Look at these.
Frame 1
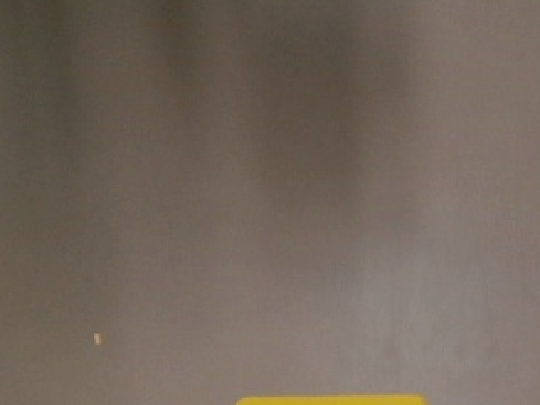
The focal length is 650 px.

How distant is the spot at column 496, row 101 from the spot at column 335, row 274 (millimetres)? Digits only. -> 152
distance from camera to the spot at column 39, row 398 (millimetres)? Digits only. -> 462
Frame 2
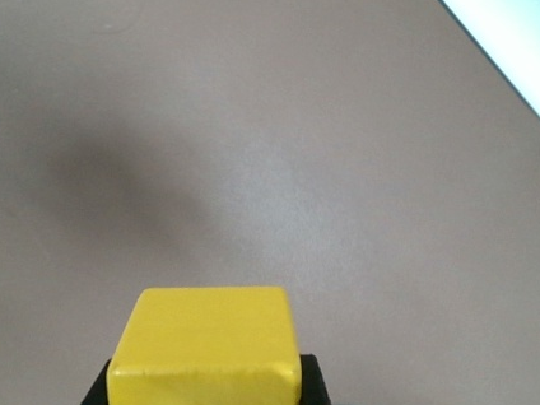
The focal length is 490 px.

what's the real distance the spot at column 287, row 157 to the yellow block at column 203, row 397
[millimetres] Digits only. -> 234
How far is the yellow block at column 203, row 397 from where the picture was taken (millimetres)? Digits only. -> 124
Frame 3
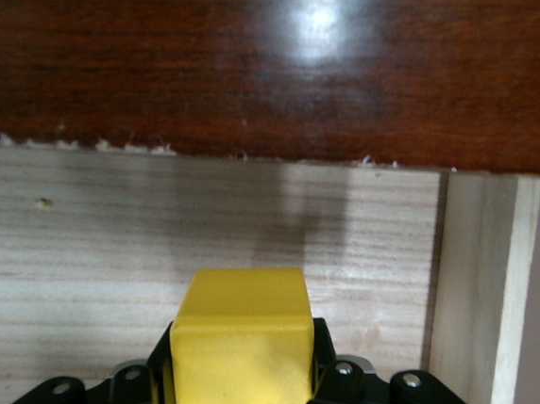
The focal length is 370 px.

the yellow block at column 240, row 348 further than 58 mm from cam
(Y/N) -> Y
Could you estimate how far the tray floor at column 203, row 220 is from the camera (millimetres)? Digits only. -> 183
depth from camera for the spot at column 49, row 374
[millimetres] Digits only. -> 188
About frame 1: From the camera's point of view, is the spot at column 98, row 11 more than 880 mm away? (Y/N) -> N
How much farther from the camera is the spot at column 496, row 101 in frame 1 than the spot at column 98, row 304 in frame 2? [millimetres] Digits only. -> 77
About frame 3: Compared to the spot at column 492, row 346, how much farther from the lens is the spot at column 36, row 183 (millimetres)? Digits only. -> 38
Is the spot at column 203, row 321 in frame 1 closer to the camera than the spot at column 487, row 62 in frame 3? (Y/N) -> N
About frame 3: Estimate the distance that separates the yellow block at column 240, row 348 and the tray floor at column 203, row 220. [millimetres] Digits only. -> 75
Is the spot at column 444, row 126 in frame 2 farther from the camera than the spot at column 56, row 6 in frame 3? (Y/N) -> Y
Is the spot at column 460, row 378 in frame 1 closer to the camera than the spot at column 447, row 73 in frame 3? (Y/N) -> N
